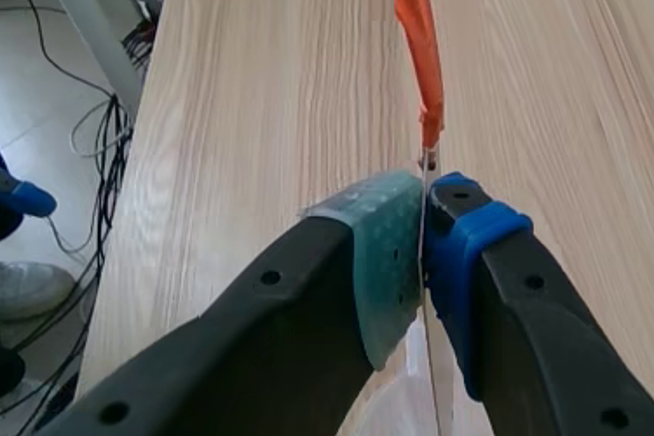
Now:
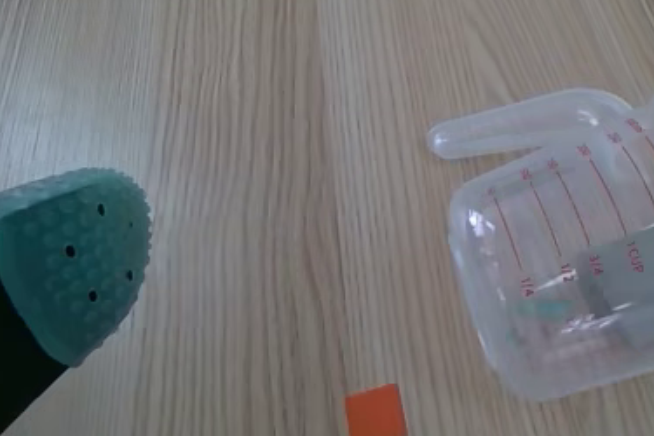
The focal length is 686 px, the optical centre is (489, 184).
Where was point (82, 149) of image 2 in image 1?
hidden
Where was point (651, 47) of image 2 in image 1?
out of view
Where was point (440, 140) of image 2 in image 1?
hidden
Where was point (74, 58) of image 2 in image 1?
[234, 214]
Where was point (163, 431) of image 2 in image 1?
out of view
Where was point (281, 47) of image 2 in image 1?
hidden
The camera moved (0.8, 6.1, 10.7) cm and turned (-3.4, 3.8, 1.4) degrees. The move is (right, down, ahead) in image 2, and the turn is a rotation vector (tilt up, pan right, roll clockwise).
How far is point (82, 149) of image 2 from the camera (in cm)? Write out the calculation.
In image 1: hidden, so can't triangulate
Depth by eye ≈ 30.8 cm
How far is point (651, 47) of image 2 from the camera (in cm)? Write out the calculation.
In image 1: out of view, so can't triangulate
Depth by eye ≈ 35.6 cm
